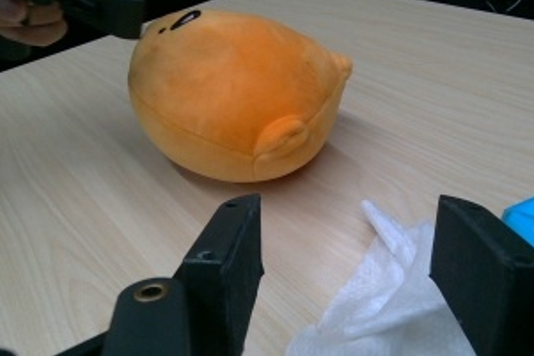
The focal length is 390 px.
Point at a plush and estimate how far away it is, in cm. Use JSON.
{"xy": [236, 82], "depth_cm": 21.5}
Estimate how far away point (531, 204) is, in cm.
17.0
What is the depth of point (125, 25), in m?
0.192
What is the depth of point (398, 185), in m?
0.264
